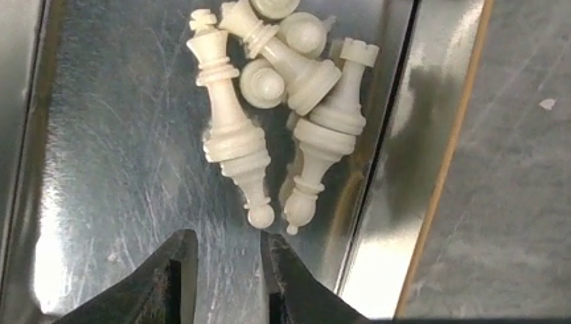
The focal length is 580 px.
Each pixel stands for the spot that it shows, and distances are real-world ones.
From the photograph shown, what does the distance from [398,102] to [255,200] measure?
5.7 centimetres

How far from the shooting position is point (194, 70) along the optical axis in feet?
0.606

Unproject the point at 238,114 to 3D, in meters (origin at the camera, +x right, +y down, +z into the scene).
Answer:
(-0.015, -0.015, 0.177)

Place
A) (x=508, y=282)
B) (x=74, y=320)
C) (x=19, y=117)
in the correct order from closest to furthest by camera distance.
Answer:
1. (x=74, y=320)
2. (x=19, y=117)
3. (x=508, y=282)

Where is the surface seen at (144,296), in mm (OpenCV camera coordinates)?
(-25, 24, 100)

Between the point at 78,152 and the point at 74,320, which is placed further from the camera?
the point at 78,152

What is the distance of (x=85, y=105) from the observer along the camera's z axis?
0.590ft

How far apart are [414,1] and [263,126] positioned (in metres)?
0.064

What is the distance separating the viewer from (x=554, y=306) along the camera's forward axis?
23.0 cm

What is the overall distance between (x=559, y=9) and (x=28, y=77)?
0.180 m

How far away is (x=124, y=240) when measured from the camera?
191mm

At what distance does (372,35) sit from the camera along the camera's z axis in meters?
0.191

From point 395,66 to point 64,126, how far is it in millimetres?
110

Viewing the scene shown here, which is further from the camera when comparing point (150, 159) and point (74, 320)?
point (150, 159)

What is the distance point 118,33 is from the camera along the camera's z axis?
0.178 m

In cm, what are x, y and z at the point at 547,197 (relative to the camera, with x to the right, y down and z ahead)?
(9.7, 1.3, 21.9)

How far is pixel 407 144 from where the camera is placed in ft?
0.609

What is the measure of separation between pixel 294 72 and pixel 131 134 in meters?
0.056

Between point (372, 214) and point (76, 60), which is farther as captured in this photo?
point (372, 214)

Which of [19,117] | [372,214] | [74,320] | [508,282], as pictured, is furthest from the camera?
[508,282]

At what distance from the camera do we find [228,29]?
17.7cm

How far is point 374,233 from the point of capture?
0.637ft

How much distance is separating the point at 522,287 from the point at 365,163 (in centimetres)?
8.4
